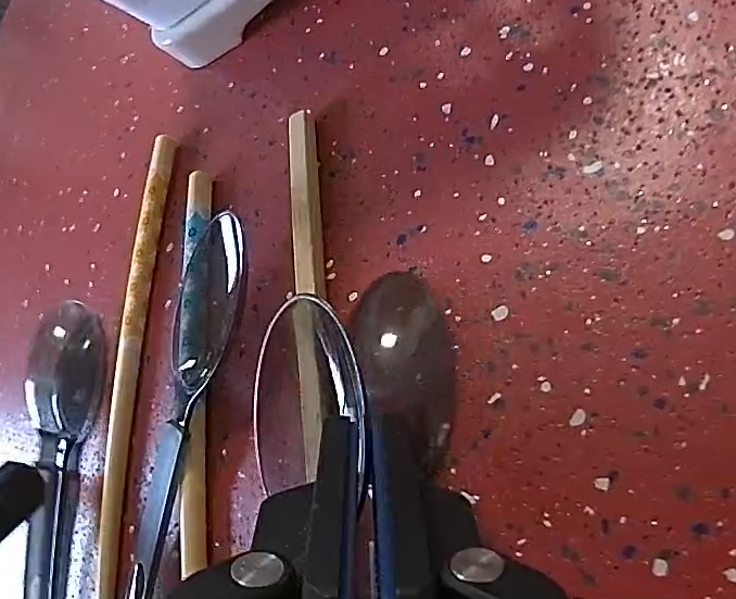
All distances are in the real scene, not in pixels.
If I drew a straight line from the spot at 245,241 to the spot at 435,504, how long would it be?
Around 4.7 in.
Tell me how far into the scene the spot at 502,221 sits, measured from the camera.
The depth is 5.7 in.
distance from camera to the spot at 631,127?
Roughly 5.1 in from the viewpoint.
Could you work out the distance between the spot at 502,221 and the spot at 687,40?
Close to 2.3 in.
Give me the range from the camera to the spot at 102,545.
Estimated at 7.7 in.
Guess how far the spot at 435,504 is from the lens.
The spot at 435,504 sits about 3.8 in away.
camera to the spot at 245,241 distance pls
That's 7.7 in.
